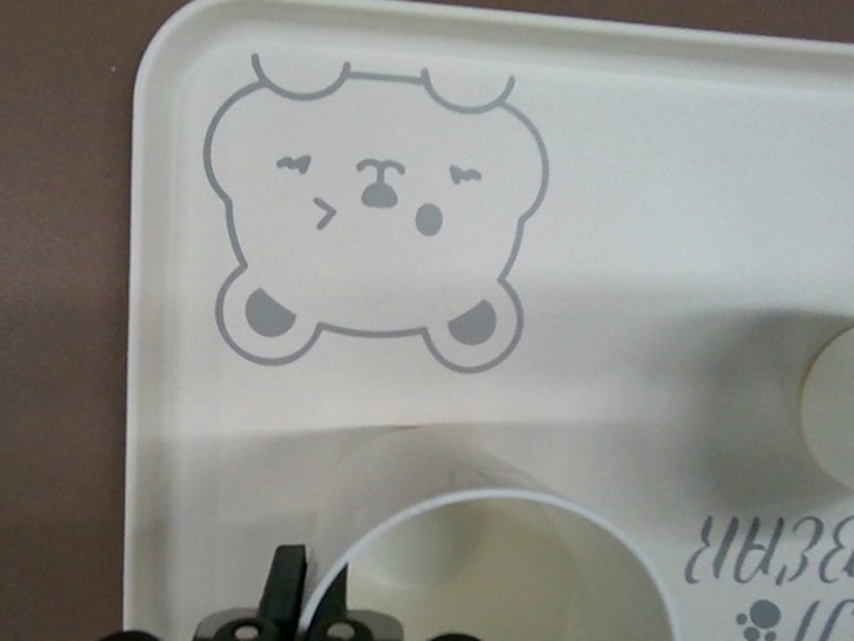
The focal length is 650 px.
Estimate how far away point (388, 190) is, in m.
0.194
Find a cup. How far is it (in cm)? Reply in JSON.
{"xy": [453, 543], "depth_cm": 19.9}
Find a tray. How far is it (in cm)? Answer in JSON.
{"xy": [575, 247], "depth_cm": 20.1}
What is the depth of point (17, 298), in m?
0.189
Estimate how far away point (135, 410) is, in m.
0.187
